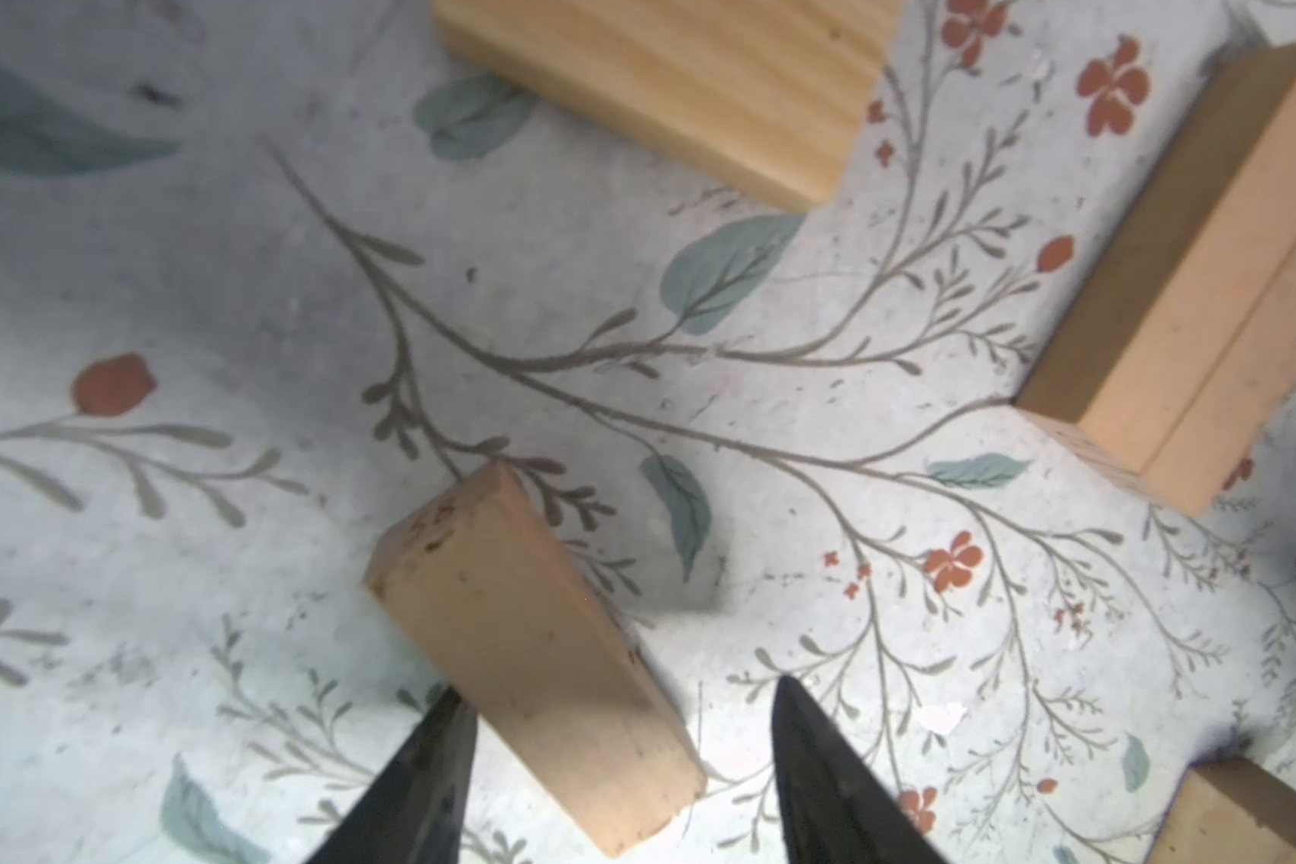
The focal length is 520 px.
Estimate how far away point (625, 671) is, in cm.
9.0
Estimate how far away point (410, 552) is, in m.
0.08
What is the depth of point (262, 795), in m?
0.10
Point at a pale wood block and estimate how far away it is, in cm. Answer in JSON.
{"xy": [476, 580], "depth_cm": 8.0}
